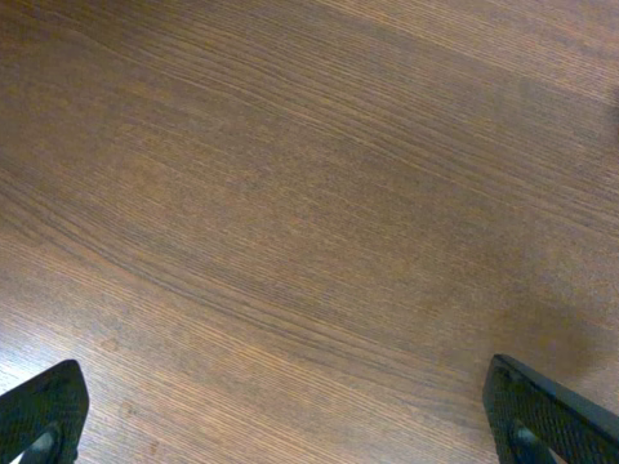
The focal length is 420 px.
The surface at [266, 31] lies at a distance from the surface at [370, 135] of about 125 mm.
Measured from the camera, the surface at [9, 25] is 350 mm away.
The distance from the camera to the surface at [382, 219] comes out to 331 mm.
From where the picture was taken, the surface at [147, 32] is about 349 mm away.
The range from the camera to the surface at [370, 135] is 339 mm.
